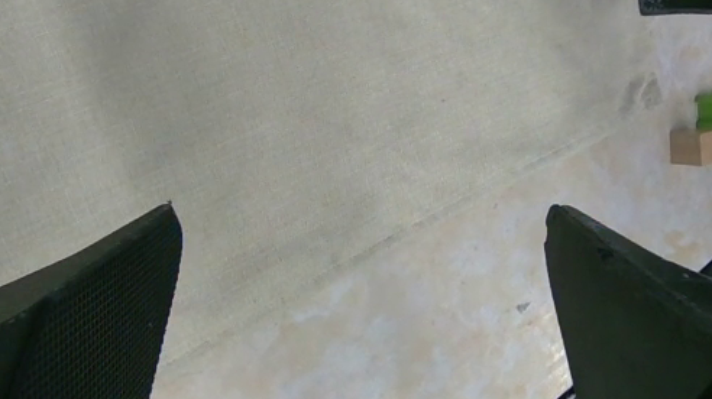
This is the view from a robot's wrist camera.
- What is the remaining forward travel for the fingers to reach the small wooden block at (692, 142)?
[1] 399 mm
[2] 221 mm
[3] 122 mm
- [2] 221 mm
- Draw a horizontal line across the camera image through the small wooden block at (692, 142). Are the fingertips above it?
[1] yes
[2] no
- [2] no
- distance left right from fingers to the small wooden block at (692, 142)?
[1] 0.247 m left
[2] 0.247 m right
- [2] 0.247 m right
